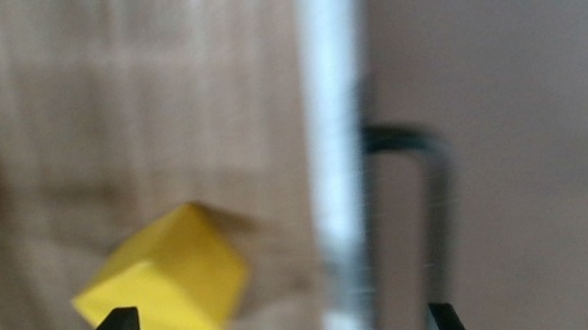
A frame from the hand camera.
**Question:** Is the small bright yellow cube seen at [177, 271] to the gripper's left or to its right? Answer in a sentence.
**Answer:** With respect to the fingers, the small bright yellow cube seen at [177, 271] is located on the left.

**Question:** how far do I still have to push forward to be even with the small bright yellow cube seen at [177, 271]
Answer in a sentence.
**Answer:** The forward distance from the fingertips along the approach axis to the small bright yellow cube seen at [177, 271] is 53 mm.

